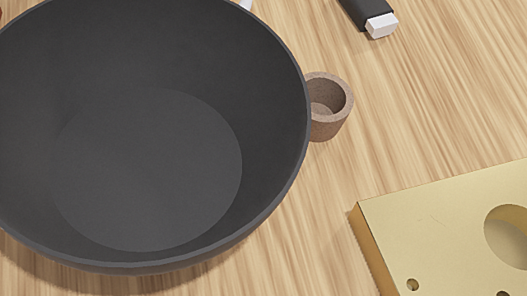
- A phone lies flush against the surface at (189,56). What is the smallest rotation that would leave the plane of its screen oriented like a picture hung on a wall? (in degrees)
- 33°
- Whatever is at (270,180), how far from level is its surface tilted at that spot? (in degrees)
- 59°
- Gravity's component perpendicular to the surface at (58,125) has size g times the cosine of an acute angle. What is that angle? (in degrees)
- 48°
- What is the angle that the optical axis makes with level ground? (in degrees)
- 57°
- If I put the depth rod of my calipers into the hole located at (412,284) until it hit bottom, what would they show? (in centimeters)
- 0.8 centimetres
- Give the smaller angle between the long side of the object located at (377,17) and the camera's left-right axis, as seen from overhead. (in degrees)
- 65°
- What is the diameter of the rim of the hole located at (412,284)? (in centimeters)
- 0.6 centimetres
